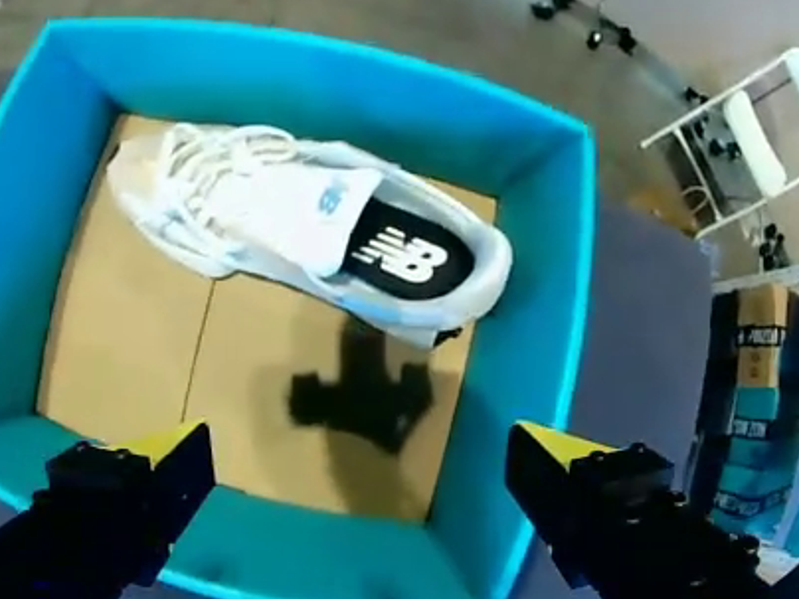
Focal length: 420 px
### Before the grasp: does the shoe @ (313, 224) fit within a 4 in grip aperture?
yes

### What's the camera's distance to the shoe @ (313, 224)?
20.9 cm

